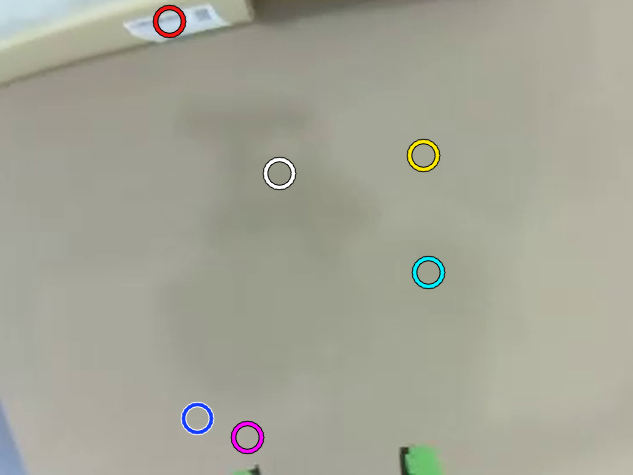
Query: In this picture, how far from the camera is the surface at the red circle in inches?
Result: Close to 13.2 in.
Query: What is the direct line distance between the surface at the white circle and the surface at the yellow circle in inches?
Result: It's about 4.0 in.
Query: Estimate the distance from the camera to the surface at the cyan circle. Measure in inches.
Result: That's 17.9 in.
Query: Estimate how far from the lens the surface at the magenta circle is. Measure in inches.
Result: Close to 18.6 in.
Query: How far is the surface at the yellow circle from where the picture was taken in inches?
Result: The depth is 17.3 in.
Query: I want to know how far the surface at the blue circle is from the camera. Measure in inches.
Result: It's roughly 18.4 in from the lens.
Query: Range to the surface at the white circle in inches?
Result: 17.2 in.
